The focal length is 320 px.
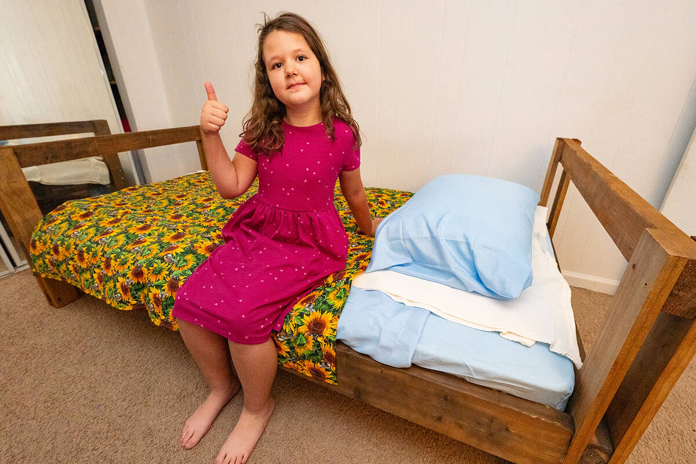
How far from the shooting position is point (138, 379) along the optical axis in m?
1.09

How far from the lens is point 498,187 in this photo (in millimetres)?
1088

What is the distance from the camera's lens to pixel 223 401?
0.95m

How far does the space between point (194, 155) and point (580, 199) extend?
2.39 metres

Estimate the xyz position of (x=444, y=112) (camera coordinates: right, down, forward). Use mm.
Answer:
(455, -565, 1502)

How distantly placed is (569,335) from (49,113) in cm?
276

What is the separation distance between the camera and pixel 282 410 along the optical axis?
0.98 m

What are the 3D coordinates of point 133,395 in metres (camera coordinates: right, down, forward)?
(-0.69, 0.53, 1.03)

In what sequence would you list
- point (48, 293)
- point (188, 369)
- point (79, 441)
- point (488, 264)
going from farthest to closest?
1. point (48, 293)
2. point (188, 369)
3. point (79, 441)
4. point (488, 264)

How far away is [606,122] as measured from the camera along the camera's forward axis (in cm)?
128

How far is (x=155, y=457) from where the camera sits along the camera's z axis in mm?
855

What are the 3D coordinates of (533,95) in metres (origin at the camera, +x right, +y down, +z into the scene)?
(0.78, -0.58, 1.35)

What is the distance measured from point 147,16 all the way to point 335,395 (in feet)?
8.07

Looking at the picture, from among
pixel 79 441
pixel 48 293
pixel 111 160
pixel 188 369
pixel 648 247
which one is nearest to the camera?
pixel 648 247

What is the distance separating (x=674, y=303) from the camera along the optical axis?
0.42 meters

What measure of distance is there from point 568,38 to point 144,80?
2.36 metres

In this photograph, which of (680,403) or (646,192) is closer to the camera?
(680,403)

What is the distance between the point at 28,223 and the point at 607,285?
8.43ft

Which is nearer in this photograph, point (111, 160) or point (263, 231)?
point (263, 231)

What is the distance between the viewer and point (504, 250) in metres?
0.77

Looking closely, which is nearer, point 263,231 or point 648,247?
point 648,247

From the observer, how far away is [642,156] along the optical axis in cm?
127

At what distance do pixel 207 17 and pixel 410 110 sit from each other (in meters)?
1.30
